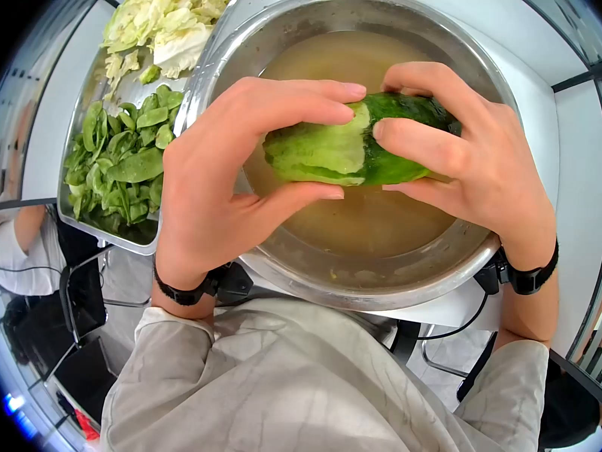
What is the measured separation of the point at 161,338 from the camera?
22.5 centimetres

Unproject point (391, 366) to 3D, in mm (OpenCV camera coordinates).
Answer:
(98, 156, 209)

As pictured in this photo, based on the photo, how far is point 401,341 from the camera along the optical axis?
36.2cm

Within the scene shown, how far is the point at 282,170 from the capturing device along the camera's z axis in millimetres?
128

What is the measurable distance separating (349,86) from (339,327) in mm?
279

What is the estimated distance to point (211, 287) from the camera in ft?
0.74

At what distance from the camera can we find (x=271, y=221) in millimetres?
146

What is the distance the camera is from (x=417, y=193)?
0.17 metres

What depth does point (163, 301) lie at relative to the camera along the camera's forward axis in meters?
0.27

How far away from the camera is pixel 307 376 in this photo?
0.664ft

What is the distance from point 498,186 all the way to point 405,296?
11.3cm

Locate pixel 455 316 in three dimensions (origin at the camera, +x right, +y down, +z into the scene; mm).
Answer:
(214, 125, 253)

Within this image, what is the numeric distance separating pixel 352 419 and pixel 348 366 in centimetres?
10.8

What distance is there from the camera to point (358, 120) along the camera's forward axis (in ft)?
0.36

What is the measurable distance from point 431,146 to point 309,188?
0.254ft

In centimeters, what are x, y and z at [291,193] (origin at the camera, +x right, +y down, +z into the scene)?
(-0.6, -2.0, 14.1)

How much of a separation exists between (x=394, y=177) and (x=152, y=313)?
0.33m

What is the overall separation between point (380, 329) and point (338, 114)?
42.9 centimetres
